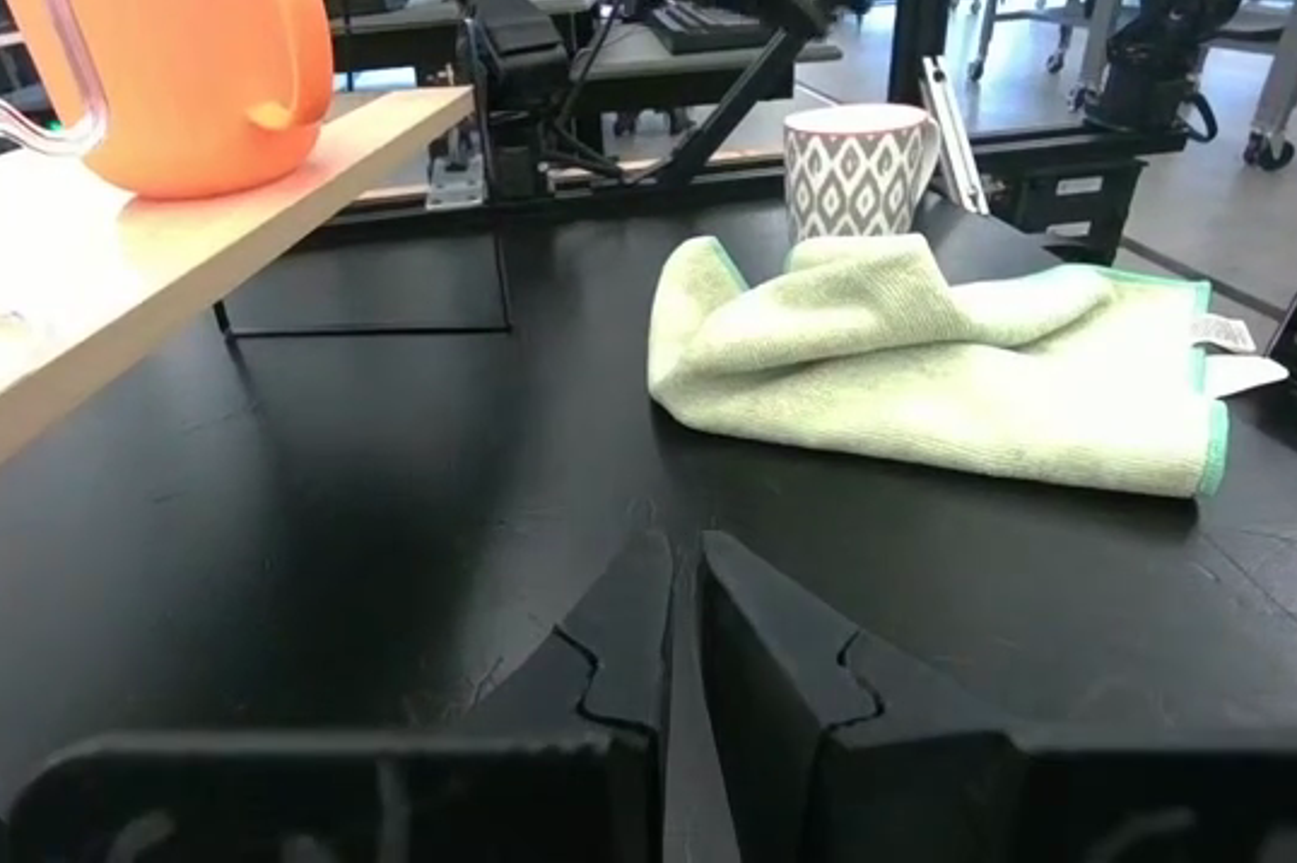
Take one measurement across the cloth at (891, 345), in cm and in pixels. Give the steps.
Physical size ~ 29.0 cm
Edge pixels: (654, 310), (1219, 395)
Apparent size = sqrt((1219 - 654)**2 + (395 - 310)**2) = 571 px
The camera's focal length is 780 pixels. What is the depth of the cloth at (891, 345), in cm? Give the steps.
Distance from the camera = focal length * physical size / apparent size = 780 * 29.0 / 571 = 39.6 cm
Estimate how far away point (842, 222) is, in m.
0.473
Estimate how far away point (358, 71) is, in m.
1.055
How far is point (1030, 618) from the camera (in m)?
0.275
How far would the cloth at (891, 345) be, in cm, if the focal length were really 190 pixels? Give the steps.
Distance from the camera = focal length * physical size / apparent size = 190 * 29.0 / 571 = 9.6 cm
